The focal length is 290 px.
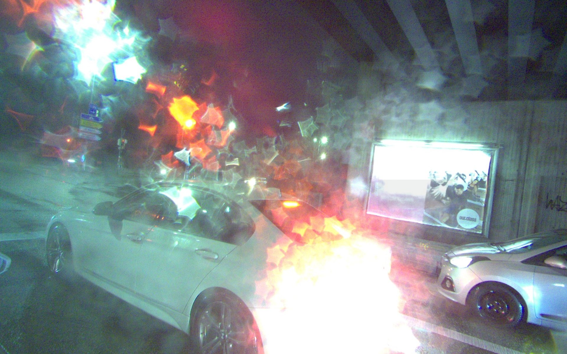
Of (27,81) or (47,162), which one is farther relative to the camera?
(27,81)

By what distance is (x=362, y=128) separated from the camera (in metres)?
11.1

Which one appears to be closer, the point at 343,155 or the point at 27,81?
the point at 343,155

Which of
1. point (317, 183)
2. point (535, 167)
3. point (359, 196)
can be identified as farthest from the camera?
point (317, 183)

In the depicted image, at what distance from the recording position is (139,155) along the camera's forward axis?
4886cm

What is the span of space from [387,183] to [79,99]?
25246mm

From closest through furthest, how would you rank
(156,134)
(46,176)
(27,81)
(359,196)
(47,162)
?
1. (359,196)
2. (46,176)
3. (47,162)
4. (156,134)
5. (27,81)

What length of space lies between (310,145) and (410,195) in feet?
83.4

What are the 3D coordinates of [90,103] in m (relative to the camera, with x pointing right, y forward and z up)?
(-16.24, 24.31, 6.55)

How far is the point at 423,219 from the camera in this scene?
32.5 feet

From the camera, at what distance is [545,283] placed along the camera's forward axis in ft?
12.1

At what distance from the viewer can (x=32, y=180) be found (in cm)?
1420

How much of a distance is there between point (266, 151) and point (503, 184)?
22762mm

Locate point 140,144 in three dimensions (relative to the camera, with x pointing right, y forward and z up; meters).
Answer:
(-24.56, 49.68, 6.58)

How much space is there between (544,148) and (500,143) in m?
1.07

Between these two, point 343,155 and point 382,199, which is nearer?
point 382,199

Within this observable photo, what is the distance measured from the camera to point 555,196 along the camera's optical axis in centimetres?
837

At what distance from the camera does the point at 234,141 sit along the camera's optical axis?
7691cm

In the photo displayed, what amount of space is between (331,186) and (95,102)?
2183 cm

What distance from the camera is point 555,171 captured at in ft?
27.6

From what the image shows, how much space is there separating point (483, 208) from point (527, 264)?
6.05 m

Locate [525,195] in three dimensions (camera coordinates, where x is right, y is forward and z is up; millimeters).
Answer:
(7214, 8728, -297)

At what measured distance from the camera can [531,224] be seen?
28.2 ft
